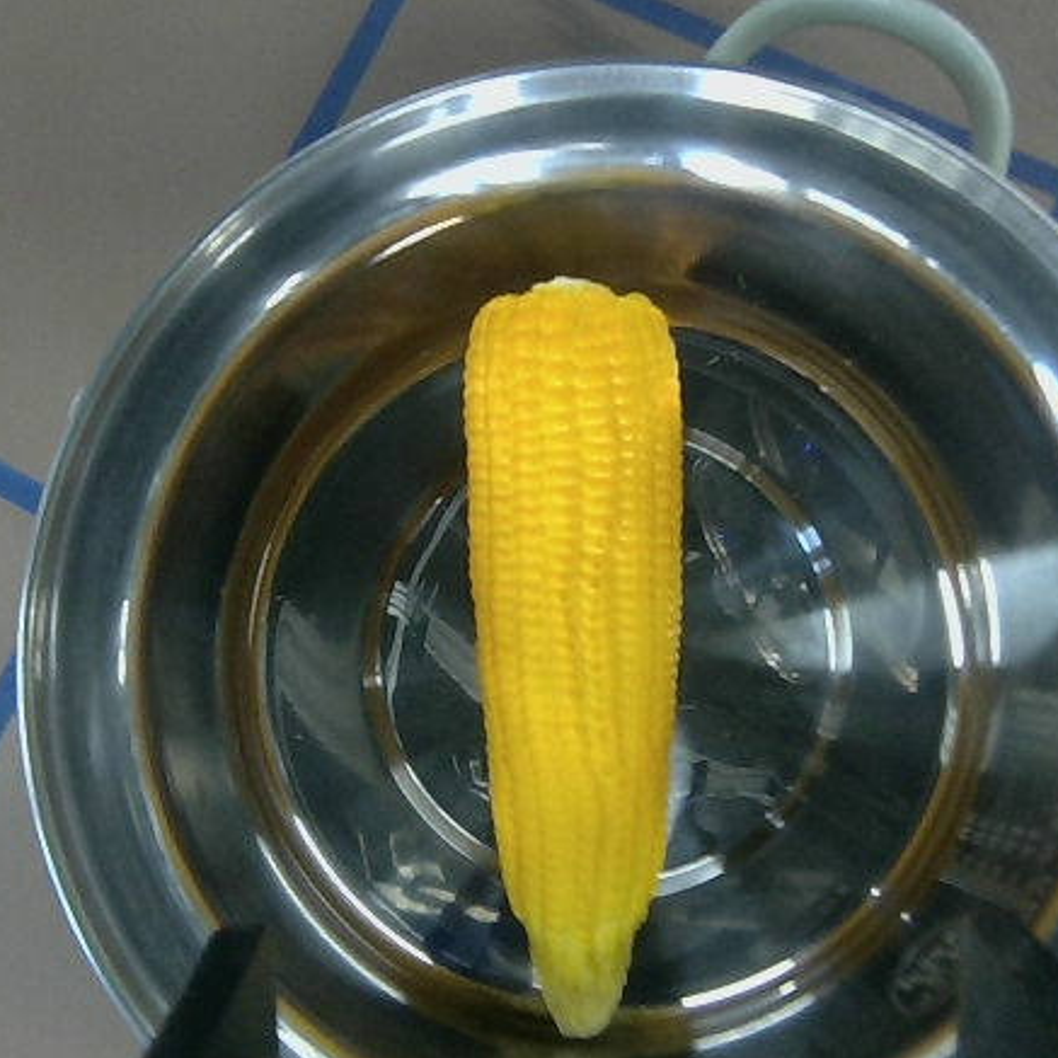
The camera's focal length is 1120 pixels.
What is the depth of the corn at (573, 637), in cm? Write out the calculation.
Real span ≈ 18.0 cm
Edge pixels: (573, 282), (573, 1034)
Span in the image = 1034 − 282 = 752 px
Depth = focal length × real span ÷ span in the image = 1120 × 18.0 ÷ 752 = 26.8 cm
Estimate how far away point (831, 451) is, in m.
0.291
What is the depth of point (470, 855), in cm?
30.3
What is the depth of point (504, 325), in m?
0.268
